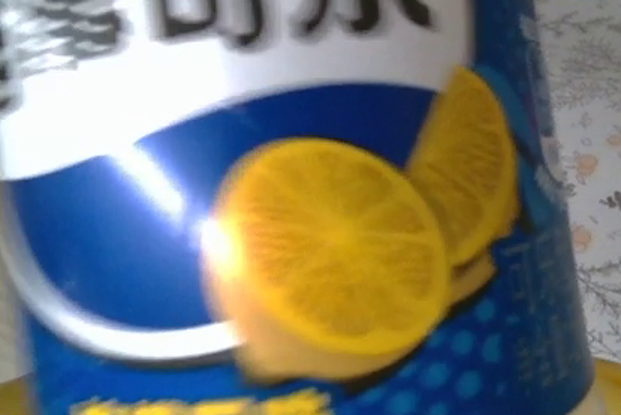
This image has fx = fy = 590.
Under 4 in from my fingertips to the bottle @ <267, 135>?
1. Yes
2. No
1. Yes
